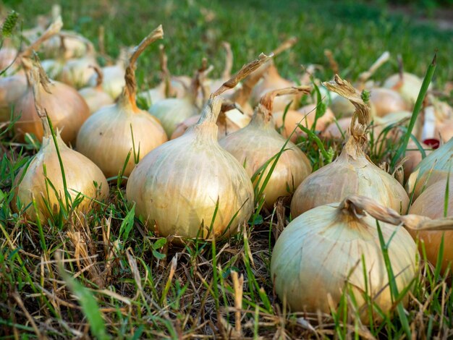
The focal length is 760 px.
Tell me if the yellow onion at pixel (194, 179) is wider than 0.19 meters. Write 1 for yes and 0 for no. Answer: 0
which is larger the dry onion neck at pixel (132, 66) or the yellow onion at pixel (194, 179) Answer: the yellow onion
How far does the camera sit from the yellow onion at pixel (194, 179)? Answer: 0.497 meters
